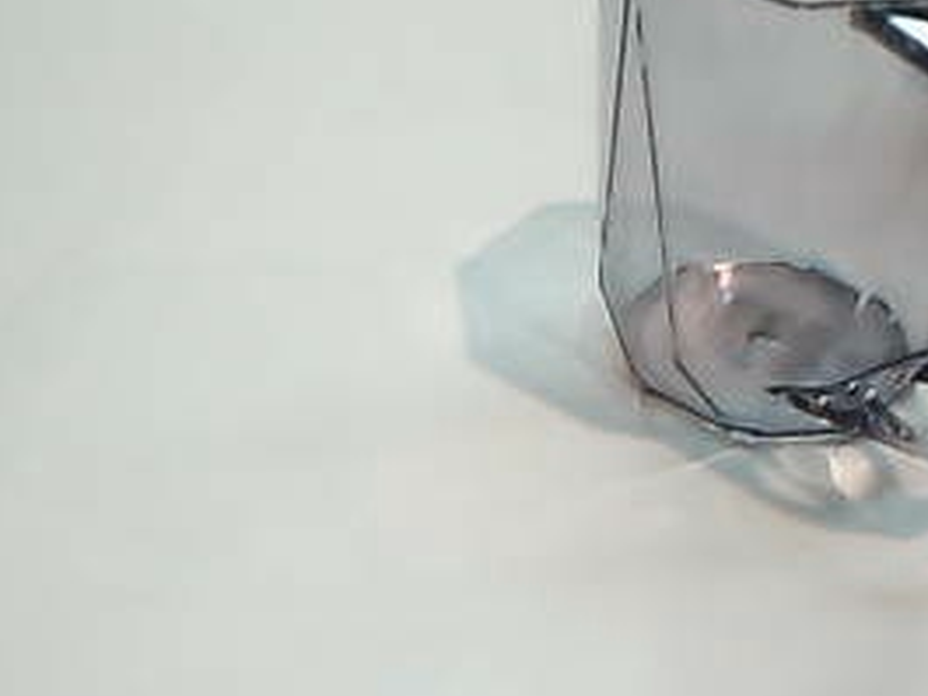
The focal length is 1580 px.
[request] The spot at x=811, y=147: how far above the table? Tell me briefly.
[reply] It's 0.074 m up.
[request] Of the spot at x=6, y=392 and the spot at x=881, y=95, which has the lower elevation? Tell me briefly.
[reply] The spot at x=6, y=392 is lower.
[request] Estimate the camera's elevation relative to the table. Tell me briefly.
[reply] It's 0.222 m up.
